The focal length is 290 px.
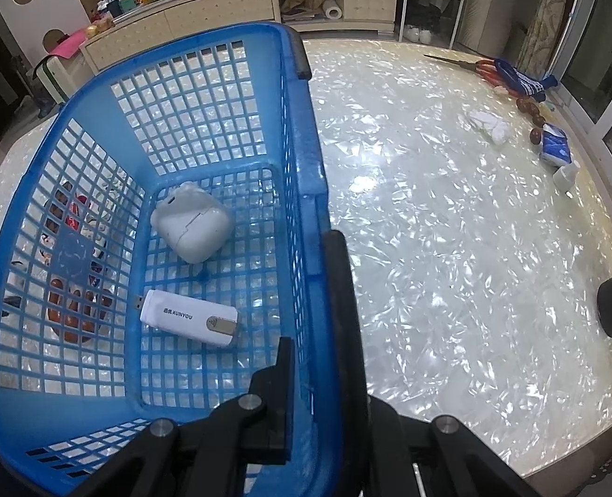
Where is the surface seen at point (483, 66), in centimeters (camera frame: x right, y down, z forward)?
(30.6, -32.3, 35.2)

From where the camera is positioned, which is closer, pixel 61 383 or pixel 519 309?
pixel 61 383

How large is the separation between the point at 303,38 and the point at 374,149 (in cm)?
147.4

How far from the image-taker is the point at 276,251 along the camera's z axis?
227 millimetres

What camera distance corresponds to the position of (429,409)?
0.581 ft

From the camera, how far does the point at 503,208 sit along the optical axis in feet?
0.810

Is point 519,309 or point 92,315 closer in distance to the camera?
point 92,315

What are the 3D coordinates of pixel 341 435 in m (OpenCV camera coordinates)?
(0.010, 0.048, 0.063)

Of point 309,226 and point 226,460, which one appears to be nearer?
point 226,460

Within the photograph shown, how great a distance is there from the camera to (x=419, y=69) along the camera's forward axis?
35.6cm

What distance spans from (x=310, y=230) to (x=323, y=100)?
11.66 inches

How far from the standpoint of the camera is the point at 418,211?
24.9 cm

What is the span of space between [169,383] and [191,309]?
0.068m

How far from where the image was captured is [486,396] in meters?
0.176

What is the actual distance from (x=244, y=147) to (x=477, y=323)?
26.3 centimetres

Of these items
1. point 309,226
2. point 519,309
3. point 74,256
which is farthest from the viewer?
point 519,309

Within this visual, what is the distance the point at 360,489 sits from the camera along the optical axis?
5.5 centimetres

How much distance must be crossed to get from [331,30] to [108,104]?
5.370 feet

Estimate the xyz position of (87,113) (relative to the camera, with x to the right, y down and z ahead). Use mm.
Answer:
(-175, -115, 164)

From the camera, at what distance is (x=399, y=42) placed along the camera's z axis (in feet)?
1.313

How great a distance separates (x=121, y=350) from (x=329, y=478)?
21.2 centimetres

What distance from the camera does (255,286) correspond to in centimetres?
21.5

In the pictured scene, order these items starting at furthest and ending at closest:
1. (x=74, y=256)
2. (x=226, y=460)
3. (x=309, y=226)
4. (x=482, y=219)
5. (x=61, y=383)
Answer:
1. (x=482, y=219)
2. (x=74, y=256)
3. (x=61, y=383)
4. (x=309, y=226)
5. (x=226, y=460)
